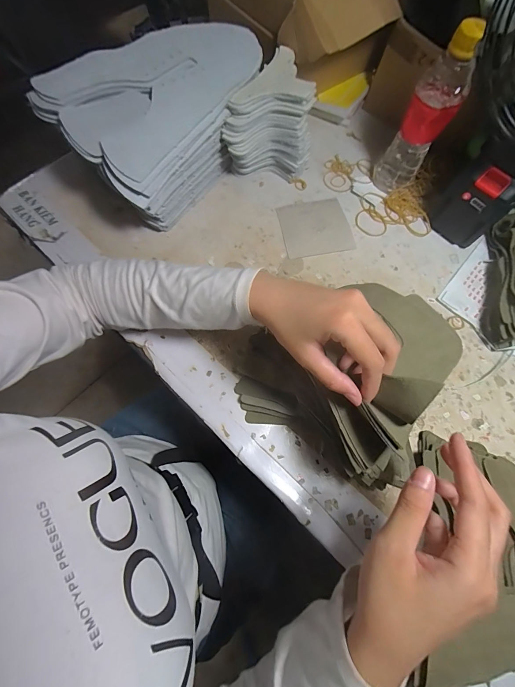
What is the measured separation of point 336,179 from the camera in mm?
471

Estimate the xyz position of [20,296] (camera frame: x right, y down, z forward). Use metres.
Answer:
(-0.207, -0.041, 0.263)

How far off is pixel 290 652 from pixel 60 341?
1.074 feet

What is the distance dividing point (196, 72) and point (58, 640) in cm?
52.7

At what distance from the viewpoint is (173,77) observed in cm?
36.8

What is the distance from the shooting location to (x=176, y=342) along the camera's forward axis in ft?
1.22

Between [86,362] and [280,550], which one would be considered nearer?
[280,550]

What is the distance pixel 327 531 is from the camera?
314 millimetres

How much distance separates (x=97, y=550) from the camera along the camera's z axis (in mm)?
189

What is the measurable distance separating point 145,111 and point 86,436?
36.2 centimetres

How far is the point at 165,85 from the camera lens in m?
0.36

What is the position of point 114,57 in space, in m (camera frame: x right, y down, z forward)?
(-0.182, -0.363, 0.378)

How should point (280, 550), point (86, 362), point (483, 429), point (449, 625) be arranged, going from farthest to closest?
1. point (86, 362)
2. point (280, 550)
3. point (483, 429)
4. point (449, 625)

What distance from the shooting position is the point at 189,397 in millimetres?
352

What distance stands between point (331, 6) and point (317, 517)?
1.949 feet

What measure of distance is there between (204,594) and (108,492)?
23.3 cm

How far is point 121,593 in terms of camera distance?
18.4 cm

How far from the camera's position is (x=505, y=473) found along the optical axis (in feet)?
1.05

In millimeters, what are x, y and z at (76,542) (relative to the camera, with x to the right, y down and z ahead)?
(-109, 119, 183)

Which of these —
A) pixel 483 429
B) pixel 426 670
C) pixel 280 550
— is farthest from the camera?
pixel 280 550

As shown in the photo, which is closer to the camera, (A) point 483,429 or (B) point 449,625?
(B) point 449,625

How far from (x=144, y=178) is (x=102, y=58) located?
20.1 centimetres

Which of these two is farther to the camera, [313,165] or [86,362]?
[86,362]
